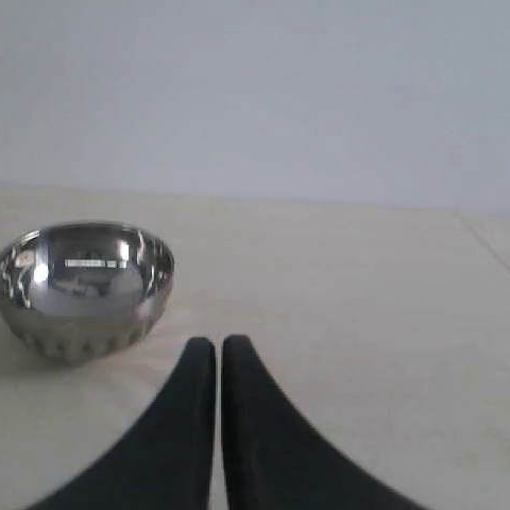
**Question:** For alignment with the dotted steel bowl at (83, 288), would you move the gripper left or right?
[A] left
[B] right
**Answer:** A

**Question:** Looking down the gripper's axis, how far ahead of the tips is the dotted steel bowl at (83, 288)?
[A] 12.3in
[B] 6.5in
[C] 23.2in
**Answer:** A

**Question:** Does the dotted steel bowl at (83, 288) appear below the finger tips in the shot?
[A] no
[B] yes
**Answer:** A

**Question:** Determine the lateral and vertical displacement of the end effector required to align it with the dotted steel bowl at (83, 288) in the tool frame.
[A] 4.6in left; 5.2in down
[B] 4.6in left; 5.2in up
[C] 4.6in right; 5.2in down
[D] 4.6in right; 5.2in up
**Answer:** A

